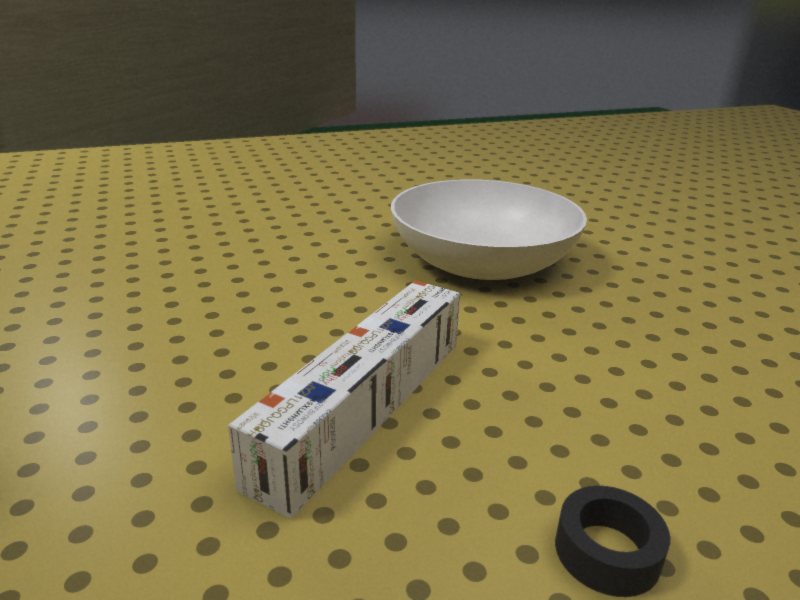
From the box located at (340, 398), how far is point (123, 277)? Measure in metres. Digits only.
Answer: 0.313
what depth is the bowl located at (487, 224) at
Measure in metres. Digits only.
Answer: 0.652
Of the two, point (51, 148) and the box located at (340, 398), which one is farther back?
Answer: point (51, 148)
